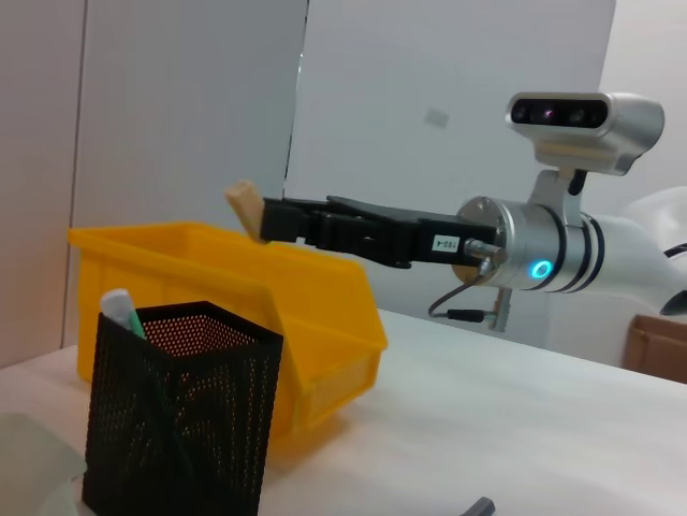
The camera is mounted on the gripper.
How long would a straight line from the spot at pixel (193, 32) to the spot at pixel (179, 40) be in centimetres? Use a full sentence.
Answer:
The Euclidean distance from the spot at pixel (193, 32) to the spot at pixel (179, 40) measures 2.5cm.
Which one is deeper in the image, the spot at pixel (658, 354) or the spot at pixel (216, 217)? Use a full sentence.
Answer:
Between the spot at pixel (216, 217) and the spot at pixel (658, 354), the object deeper in the scene is the spot at pixel (658, 354).
How far away from the viewer does the spot at pixel (179, 40) sit in centimetres? Use a full sentence.
Answer:
By my estimate, the spot at pixel (179, 40) is 65.0cm from the camera.
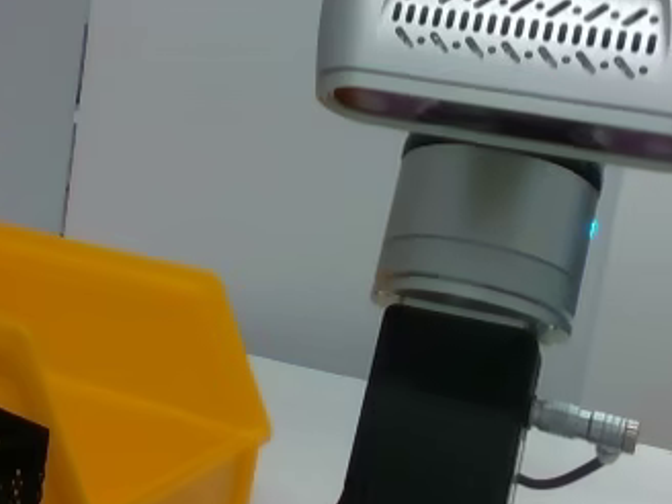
How long would a straight line from the spot at pixel (322, 132) to the spot at pixel (144, 320) be in centimetres? Use a full sentence.
Answer:
The Euclidean distance from the spot at pixel (322, 132) to the spot at pixel (144, 320) measures 41.2cm.
Which one is deeper in the image, the spot at pixel (322, 132) or the spot at pixel (171, 281)? Use a full sentence.
Answer:
Between the spot at pixel (171, 281) and the spot at pixel (322, 132), the object deeper in the scene is the spot at pixel (322, 132).
How far away from the viewer does the spot at pixel (638, 316) sit in centimetres? Use a full sentence.
Answer:
By my estimate, the spot at pixel (638, 316) is 253.5cm from the camera.
